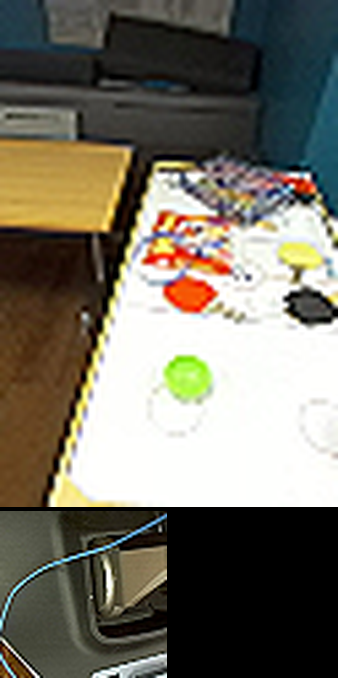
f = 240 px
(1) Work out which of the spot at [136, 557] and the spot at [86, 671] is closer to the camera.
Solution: The spot at [136, 557]
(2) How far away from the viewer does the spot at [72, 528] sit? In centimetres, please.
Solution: 40.2 cm
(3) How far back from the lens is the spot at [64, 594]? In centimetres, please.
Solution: 39.0 cm
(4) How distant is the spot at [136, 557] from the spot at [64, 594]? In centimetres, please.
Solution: 14.6 cm
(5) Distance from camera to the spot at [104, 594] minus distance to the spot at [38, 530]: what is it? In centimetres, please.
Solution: -5.2 cm
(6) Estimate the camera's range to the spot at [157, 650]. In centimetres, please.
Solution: 45.8 cm
